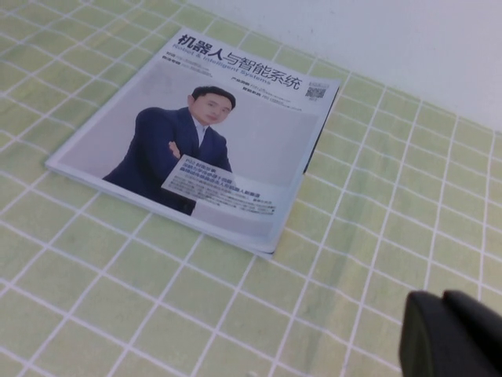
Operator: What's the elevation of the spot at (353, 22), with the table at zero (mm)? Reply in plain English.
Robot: Relative to the table, the height of the spot at (353, 22) is 58 mm.
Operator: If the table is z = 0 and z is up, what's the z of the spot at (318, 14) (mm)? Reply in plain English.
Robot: Relative to the table, the height of the spot at (318, 14) is 50 mm.
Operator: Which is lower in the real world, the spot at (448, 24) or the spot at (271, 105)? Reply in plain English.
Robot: The one that's lower is the spot at (271, 105).
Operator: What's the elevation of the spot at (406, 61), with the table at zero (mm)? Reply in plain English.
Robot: Relative to the table, the height of the spot at (406, 61) is 37 mm.
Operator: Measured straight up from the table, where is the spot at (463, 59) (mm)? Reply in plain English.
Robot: Relative to the table, the height of the spot at (463, 59) is 66 mm.
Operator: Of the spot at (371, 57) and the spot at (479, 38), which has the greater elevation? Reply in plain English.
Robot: Of the spot at (371, 57) and the spot at (479, 38), the spot at (479, 38) is higher.
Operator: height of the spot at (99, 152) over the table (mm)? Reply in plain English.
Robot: The spot at (99, 152) is 0 mm above the table.
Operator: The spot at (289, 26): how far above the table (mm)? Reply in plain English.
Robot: Relative to the table, the height of the spot at (289, 26) is 21 mm.
